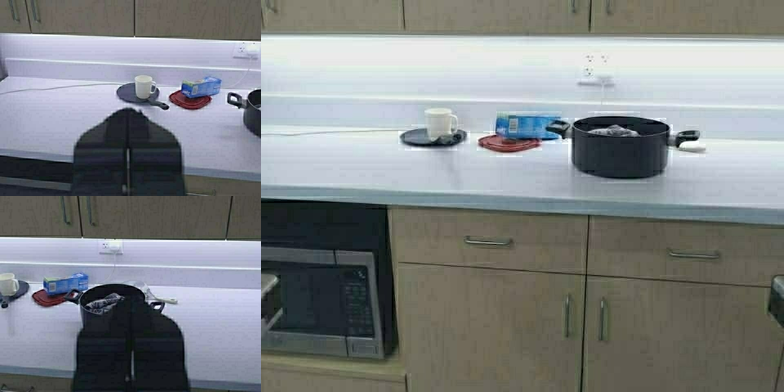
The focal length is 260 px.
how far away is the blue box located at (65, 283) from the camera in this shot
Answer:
108.2cm.
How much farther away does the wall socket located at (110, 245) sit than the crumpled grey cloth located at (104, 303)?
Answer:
23.0cm.
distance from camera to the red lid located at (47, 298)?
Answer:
105.4cm.
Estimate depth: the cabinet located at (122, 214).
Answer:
74.2cm.
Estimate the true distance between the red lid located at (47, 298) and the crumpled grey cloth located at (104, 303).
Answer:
30.6cm.
